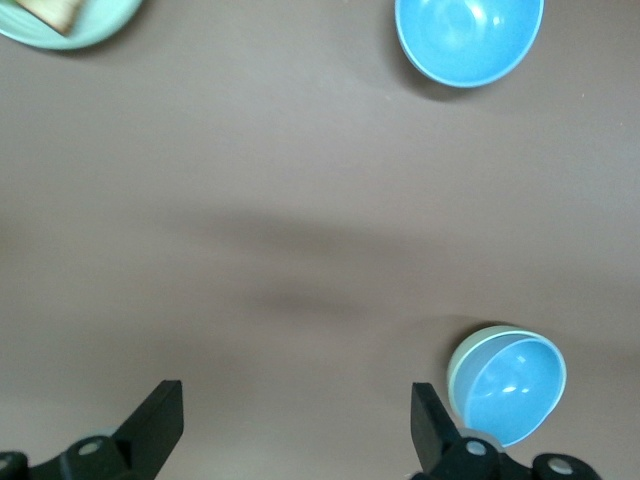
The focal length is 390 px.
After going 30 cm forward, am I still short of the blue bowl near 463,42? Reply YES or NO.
NO
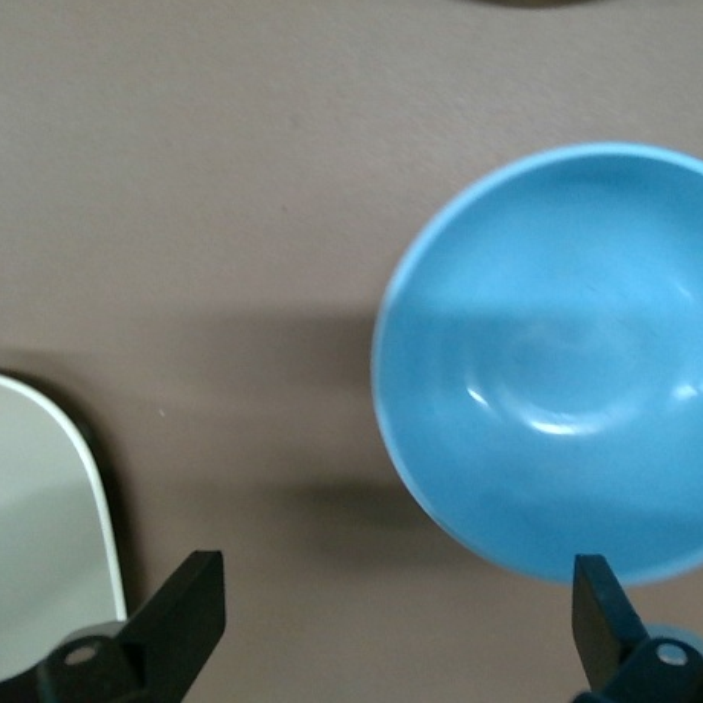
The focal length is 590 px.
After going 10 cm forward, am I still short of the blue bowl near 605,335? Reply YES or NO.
NO
